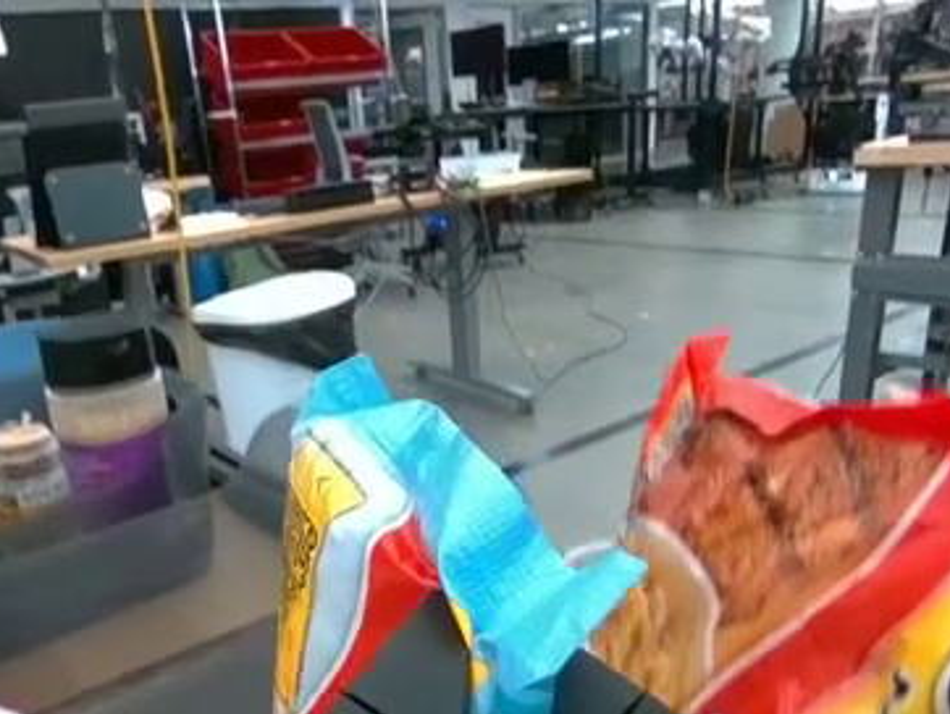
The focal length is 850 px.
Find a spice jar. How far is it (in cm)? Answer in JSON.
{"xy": [108, 408], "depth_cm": 33.8}
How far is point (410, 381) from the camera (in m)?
3.347
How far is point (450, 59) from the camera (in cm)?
523.6
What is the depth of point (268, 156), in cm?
491.5
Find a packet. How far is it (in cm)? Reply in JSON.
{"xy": [919, 599], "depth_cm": 12.2}
